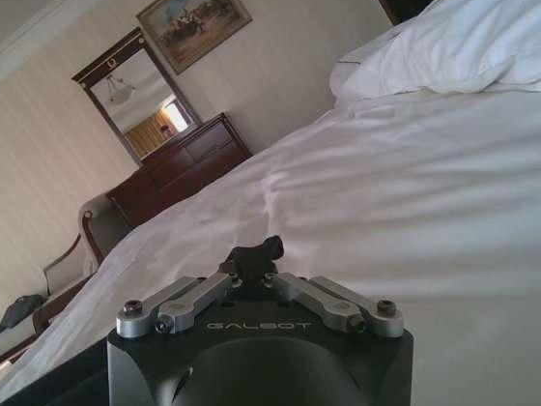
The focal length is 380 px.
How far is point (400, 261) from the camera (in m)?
0.297
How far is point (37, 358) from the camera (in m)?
0.729
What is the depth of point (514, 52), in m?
0.398
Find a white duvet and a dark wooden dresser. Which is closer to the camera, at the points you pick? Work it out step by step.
White duvet: pixel (404, 197), depth ≈ 36.8 cm
Dark wooden dresser: pixel (181, 168), depth ≈ 301.4 cm
Depths: 36.8 < 301.4
Answer: white duvet
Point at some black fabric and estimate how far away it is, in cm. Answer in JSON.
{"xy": [26, 304], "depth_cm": 331.3}
